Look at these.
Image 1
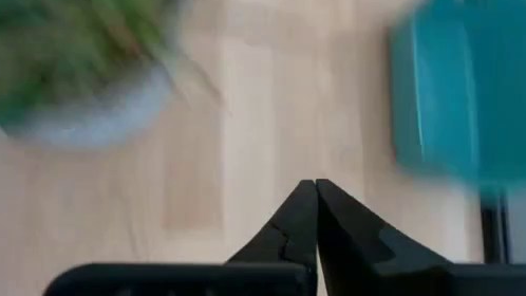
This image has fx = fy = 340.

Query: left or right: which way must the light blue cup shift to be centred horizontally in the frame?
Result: left
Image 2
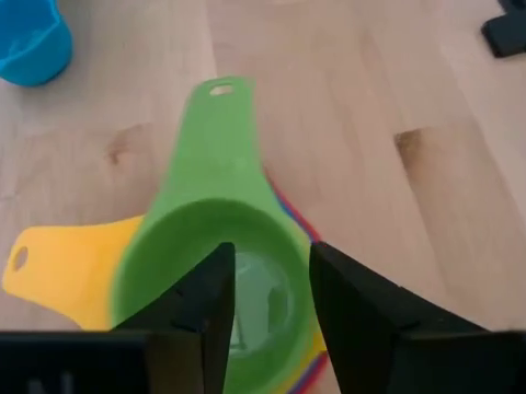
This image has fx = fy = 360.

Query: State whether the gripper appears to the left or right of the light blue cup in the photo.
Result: right
